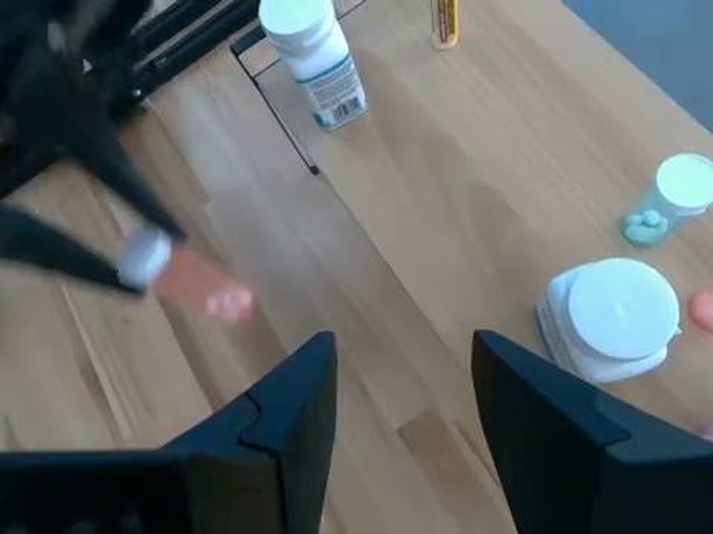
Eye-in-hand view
The in-plane displacement between the gripper axis and the white bottle seen at column 315, row 28 amounts to 38 millimetres left and 85 millimetres up.
